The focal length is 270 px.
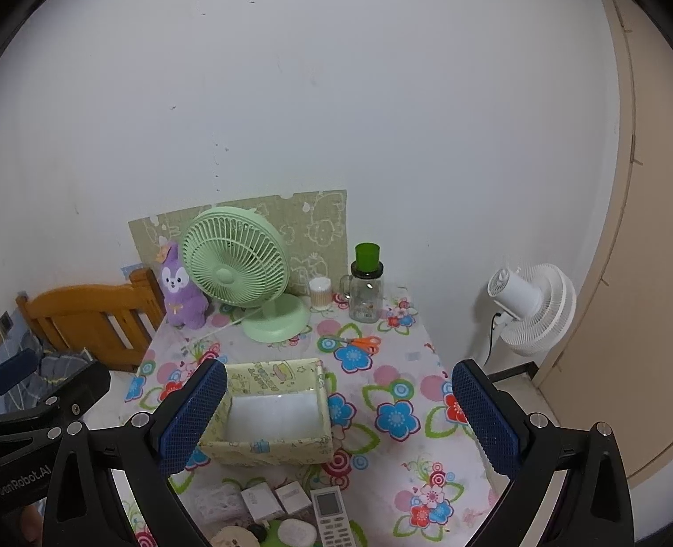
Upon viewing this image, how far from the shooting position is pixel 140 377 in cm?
48.7

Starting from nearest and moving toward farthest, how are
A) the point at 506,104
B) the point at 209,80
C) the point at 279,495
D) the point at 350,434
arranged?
the point at 279,495
the point at 350,434
the point at 209,80
the point at 506,104

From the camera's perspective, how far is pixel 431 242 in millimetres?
715

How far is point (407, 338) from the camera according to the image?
23.22 inches

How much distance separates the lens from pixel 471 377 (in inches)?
3.47

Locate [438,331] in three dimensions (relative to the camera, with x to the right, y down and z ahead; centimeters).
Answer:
(36.1, 20.2, 90.0)

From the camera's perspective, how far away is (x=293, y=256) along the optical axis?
696 mm

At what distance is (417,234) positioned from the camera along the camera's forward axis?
0.698 m

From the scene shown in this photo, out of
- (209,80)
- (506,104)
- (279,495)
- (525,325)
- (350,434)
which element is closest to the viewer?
(279,495)

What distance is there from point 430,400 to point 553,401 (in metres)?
1.184

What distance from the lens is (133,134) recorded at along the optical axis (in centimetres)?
45.9

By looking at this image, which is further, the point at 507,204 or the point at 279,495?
the point at 507,204

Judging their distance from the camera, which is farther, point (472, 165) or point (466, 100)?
point (472, 165)

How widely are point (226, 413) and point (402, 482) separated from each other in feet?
1.069

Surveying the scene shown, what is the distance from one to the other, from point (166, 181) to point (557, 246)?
126.2cm

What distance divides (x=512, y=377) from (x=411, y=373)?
1.142 metres

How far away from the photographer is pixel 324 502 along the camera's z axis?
28.5 cm

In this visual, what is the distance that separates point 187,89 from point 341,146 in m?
0.389

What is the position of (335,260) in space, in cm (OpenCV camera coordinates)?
(-0.3, -3.5, 71.3)

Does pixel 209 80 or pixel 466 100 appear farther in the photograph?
pixel 466 100

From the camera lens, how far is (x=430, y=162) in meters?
0.598

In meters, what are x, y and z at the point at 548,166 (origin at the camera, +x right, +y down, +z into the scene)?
(0.654, -0.340, 0.606)

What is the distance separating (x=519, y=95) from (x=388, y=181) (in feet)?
1.550
